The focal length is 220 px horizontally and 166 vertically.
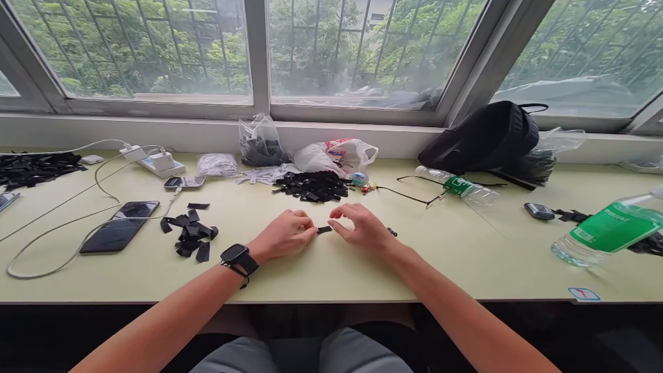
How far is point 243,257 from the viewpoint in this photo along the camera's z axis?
34.8 centimetres

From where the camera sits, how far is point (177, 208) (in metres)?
0.478

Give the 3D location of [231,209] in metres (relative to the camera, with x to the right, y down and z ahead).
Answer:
(-0.238, 0.069, 0.501)

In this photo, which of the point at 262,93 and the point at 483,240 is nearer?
the point at 483,240

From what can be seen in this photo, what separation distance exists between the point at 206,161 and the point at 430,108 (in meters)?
0.822

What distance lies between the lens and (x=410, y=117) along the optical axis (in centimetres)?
82.8

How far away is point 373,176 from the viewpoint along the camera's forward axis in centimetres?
71.5

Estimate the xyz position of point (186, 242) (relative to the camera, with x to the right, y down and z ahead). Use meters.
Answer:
(-0.271, 0.136, 0.396)

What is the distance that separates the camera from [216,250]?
40.9 centimetres

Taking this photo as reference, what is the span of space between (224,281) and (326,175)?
1.368ft

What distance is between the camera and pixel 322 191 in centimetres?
58.8

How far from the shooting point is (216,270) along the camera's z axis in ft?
1.085

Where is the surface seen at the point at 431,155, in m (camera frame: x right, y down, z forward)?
(0.317, -0.134, 0.727)

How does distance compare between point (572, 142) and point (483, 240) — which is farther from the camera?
point (572, 142)

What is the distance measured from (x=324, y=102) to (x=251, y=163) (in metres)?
0.546

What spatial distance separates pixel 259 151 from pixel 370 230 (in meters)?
0.410

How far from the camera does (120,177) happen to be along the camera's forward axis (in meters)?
0.552

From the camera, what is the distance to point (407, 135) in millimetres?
860

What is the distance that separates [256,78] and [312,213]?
0.558m

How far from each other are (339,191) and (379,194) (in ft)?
0.370
